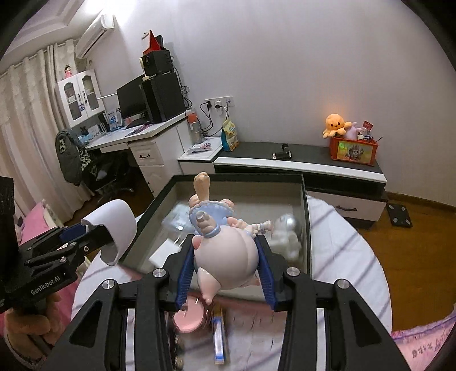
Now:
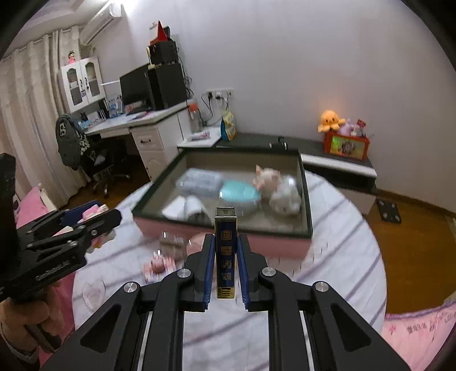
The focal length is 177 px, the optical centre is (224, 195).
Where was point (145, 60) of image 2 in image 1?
[140, 71]
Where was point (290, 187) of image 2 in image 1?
[288, 232]
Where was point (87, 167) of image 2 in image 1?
[89, 182]
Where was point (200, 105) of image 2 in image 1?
[199, 115]
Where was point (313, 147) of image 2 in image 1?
[319, 153]
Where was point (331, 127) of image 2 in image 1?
[336, 132]
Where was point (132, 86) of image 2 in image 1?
[130, 98]
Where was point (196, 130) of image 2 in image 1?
[197, 141]
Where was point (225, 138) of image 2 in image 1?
[226, 148]
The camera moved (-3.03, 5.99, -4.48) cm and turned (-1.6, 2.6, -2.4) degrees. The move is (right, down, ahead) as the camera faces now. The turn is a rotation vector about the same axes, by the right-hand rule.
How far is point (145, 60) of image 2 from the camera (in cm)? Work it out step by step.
Same point in image 1: (140, 71)
Lens distortion: too large to triangulate
Estimated depth ≈ 125.7 cm
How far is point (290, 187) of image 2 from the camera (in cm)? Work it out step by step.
Same point in image 1: (288, 232)
Lens distortion: too large to triangulate
Estimated depth ≈ 26.4 cm
